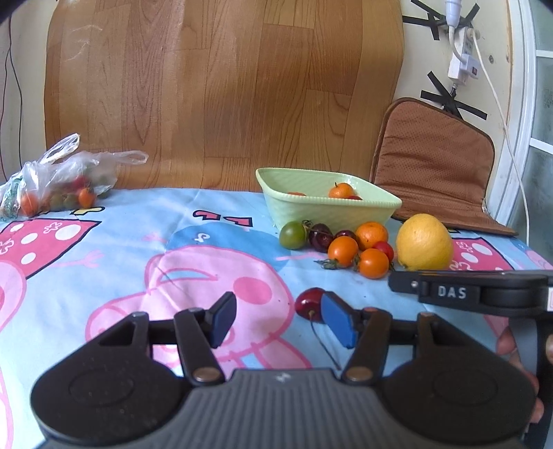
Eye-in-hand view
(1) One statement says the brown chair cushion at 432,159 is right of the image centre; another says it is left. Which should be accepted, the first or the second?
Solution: the first
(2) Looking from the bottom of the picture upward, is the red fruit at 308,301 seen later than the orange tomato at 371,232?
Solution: no
